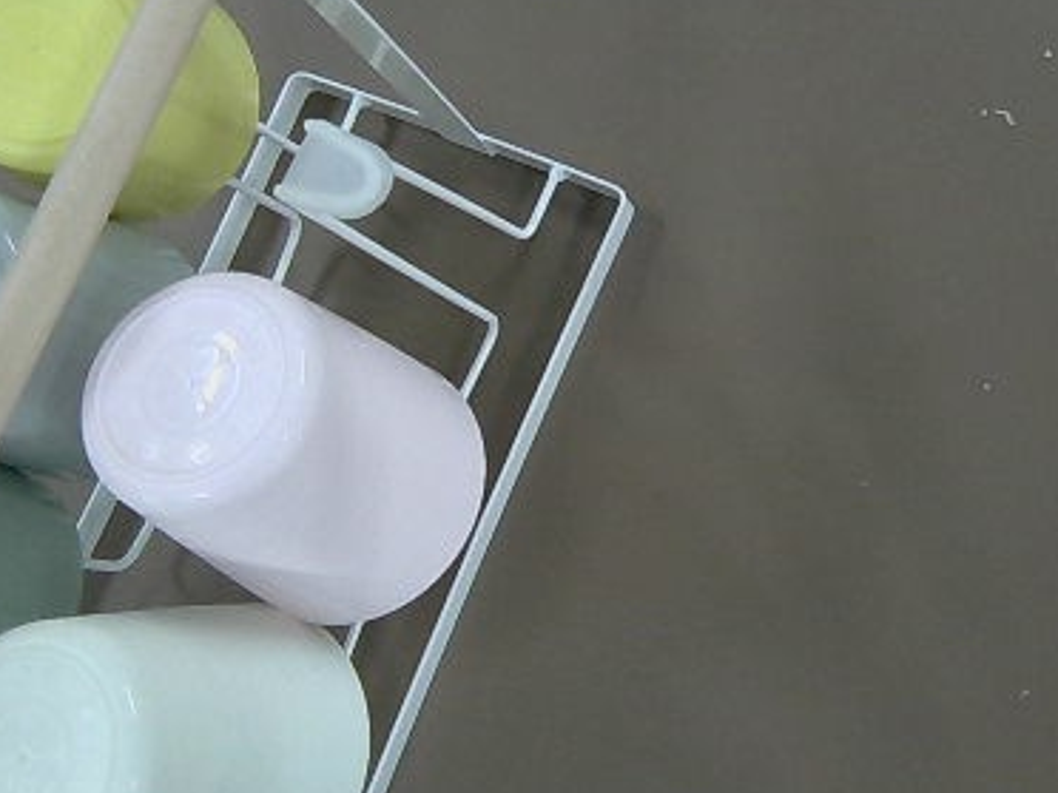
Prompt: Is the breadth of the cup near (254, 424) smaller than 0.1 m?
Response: yes

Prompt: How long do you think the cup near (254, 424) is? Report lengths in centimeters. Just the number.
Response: 10.1

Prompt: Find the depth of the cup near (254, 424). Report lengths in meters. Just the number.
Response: 0.284

